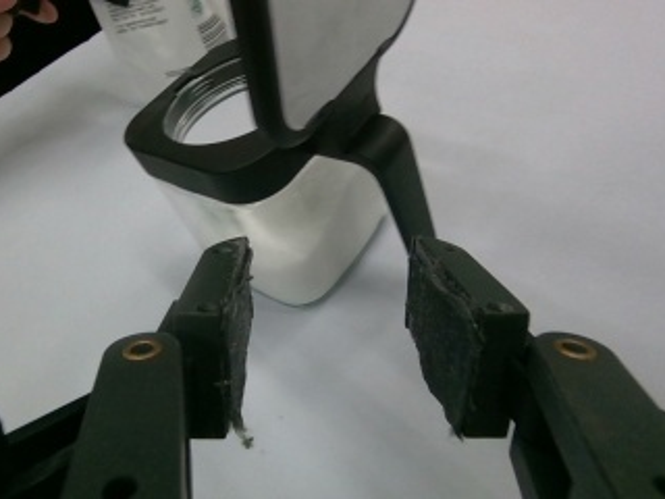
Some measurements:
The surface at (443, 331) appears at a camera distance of 84 mm.
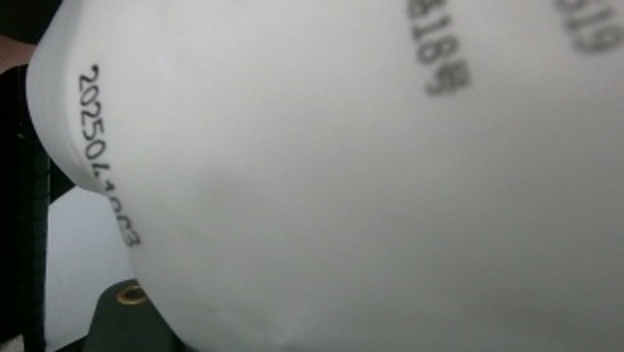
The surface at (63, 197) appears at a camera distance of 355 mm.
